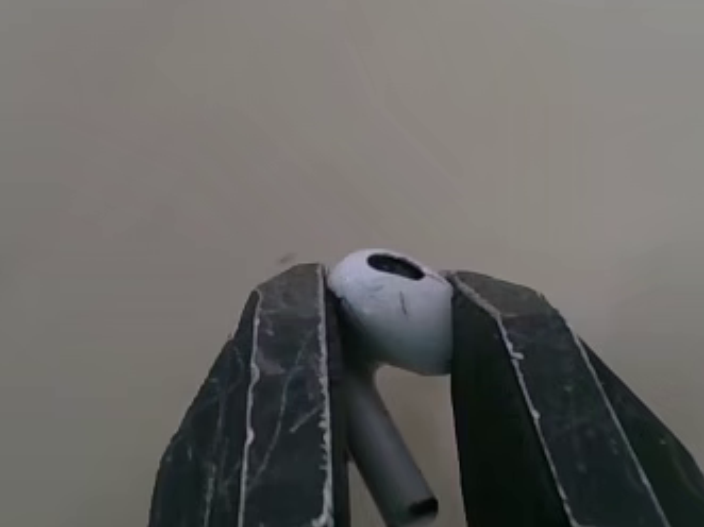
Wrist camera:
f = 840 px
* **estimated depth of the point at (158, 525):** 2.4 in
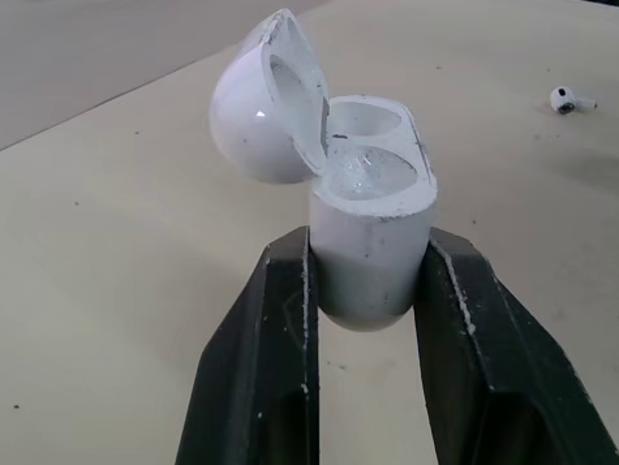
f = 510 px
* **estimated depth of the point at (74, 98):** 12.5 in
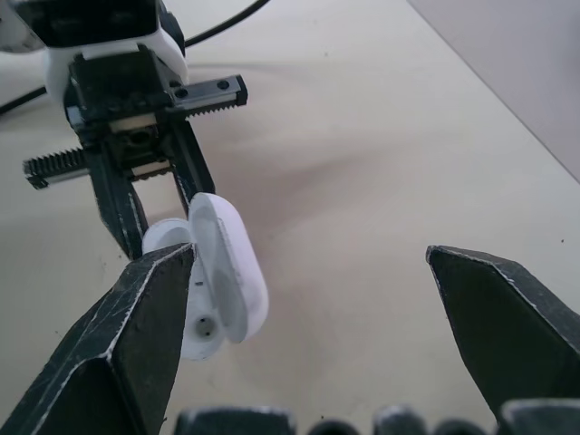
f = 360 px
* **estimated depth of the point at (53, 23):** 5.4 in
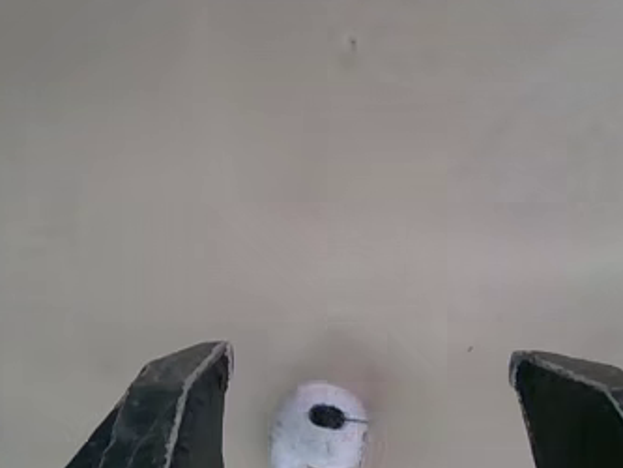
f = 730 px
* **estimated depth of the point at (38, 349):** 4.8 in
